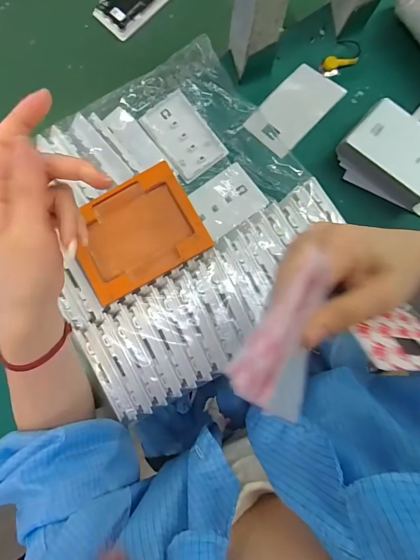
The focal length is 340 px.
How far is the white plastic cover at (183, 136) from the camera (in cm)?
43.4
